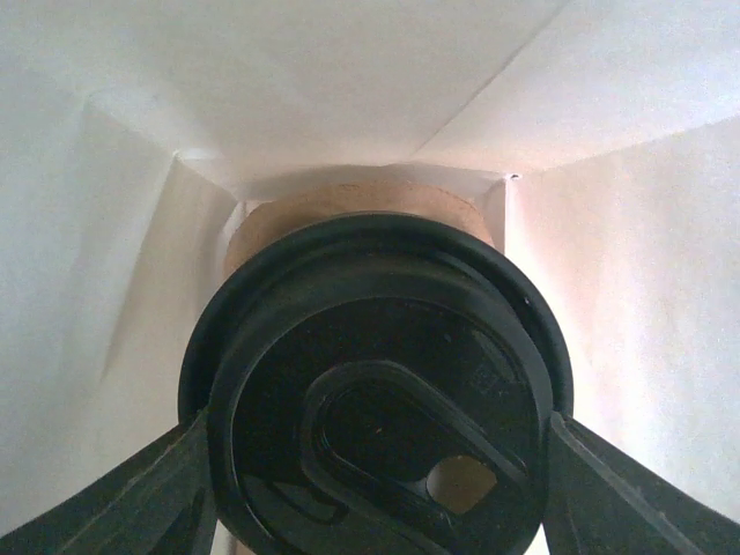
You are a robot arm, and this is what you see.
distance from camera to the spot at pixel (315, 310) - 3.5 inches
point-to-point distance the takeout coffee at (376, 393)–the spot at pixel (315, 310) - 0.8 inches
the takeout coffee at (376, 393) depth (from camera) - 3.6 inches
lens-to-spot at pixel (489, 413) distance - 3.6 inches
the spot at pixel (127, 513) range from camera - 2.3 inches
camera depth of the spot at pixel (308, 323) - 3.5 inches
